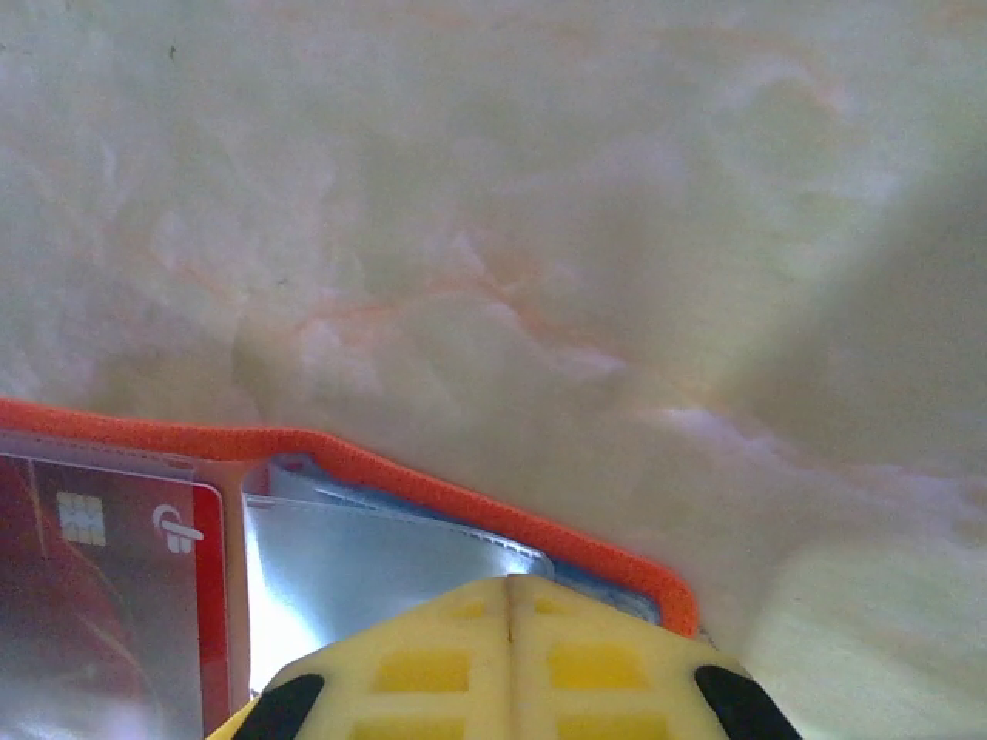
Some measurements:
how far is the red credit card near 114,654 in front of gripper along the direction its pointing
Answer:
~0.7 inches
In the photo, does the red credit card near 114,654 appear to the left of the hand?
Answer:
yes
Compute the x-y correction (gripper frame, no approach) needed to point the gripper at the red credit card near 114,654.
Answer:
left 3.2 inches; down 1.3 inches
